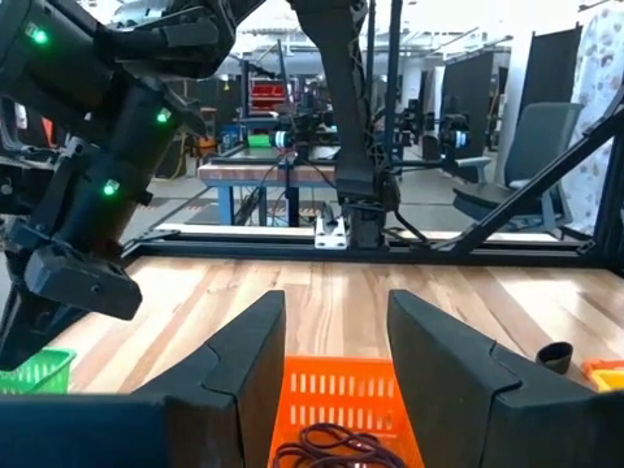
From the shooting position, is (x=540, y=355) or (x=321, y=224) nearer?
(x=540, y=355)

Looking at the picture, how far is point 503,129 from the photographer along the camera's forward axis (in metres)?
3.972

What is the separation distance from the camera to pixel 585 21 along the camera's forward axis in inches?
123.26

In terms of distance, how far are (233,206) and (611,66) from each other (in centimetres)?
277.7

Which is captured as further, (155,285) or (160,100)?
(155,285)

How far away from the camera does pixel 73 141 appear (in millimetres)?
257

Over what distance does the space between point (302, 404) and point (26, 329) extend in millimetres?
193

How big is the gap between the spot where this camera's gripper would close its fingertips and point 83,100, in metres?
0.213

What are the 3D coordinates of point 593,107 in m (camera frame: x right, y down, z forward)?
(1.980, -0.892, 2.987)

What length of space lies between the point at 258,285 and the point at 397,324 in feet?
1.594

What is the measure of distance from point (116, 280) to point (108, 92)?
0.116 meters

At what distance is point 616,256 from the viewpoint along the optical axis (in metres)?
0.628

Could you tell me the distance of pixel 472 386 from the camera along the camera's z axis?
0.065 meters

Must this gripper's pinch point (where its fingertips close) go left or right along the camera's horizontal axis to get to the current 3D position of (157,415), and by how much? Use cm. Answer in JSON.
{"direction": "left", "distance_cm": 2.0}

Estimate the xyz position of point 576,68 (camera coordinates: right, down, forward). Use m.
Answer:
(1.988, -1.246, 3.191)

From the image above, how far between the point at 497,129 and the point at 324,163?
9.369 feet

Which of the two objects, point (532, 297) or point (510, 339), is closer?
point (510, 339)

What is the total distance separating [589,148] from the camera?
0.601 metres

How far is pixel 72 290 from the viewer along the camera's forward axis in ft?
0.700

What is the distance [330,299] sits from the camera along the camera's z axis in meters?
0.533

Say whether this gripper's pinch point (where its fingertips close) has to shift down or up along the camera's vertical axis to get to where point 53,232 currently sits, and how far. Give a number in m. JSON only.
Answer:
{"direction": "up", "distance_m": 0.021}

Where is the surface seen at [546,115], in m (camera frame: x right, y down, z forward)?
(1.378, -0.699, 2.495)

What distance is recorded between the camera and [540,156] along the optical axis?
97.46 inches

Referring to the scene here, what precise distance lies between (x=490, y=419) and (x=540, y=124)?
2.885 m

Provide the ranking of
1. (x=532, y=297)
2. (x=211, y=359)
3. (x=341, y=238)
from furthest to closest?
1. (x=341, y=238)
2. (x=532, y=297)
3. (x=211, y=359)

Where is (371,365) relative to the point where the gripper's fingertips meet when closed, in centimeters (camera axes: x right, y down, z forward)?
(3.4, 7.5, 19.2)

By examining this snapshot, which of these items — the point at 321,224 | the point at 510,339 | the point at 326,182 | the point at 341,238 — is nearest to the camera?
the point at 510,339
